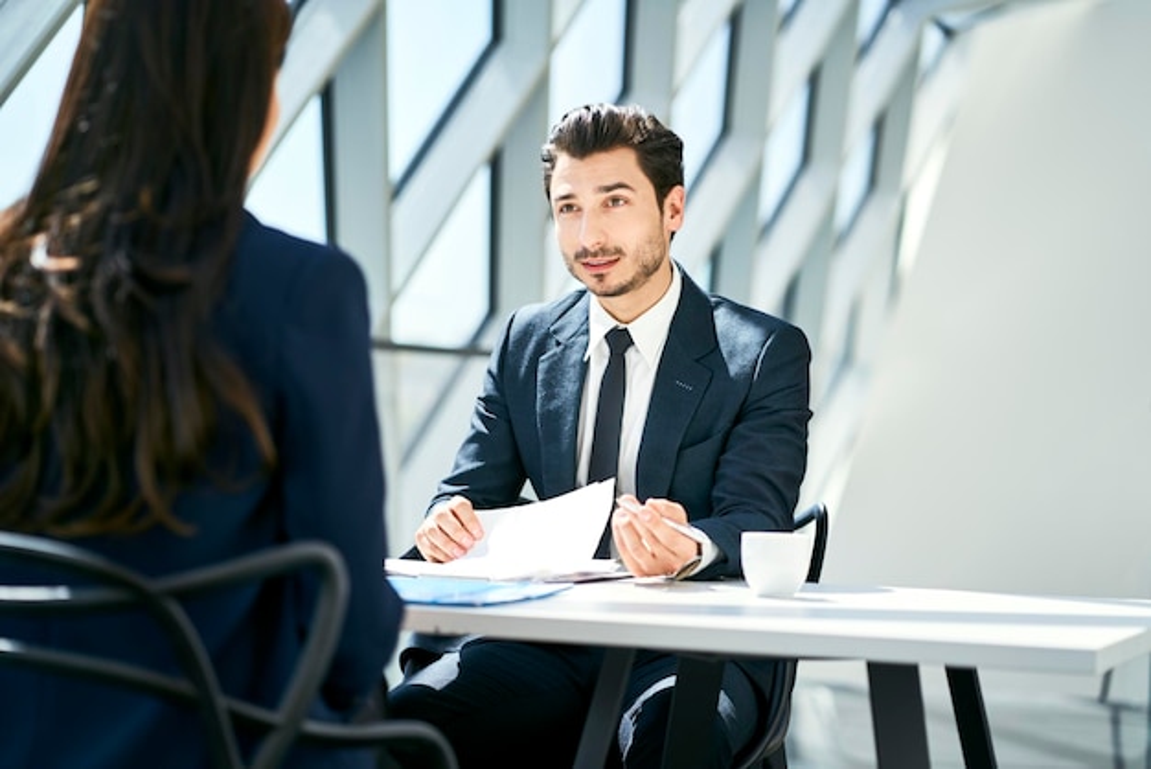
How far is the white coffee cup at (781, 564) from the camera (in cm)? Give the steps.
Endpoints: (740, 561), (811, 561)
Physical span ≈ 8.8 cm
Apparent span = 811 - 740 = 71 px
Focal length ≈ 1430 px
Distance from the camera = focal length × physical span / apparent span = 1430 × 8.8 / 71 = 177.2 cm
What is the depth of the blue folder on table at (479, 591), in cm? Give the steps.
Endpoints: (388, 581), (571, 586)
Physical span ≈ 21.6 cm
Apparent span = √((571 - 388)² + (586 - 581)²) = 183 px
Distance from the camera = focal length × physical span / apparent span = 1430 × 21.6 / 183 = 168.8 cm
